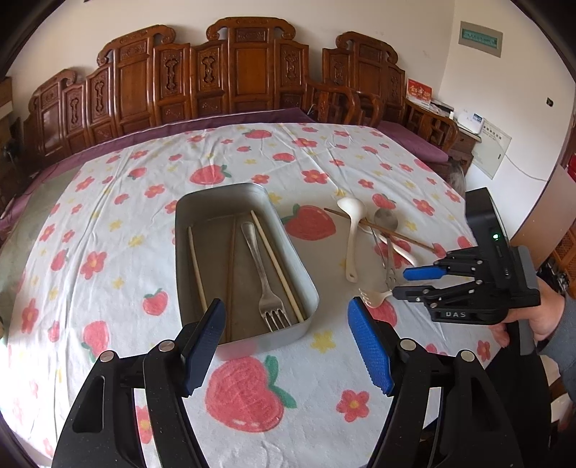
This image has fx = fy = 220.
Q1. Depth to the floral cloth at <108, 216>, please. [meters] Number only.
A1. 0.311

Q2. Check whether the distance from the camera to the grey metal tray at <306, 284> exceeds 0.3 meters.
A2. No

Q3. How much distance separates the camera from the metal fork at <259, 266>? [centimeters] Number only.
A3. 27.1

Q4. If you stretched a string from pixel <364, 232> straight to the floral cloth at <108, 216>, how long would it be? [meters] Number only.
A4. 0.457

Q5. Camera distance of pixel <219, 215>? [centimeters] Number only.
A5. 32.0

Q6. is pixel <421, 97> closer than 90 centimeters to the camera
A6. No

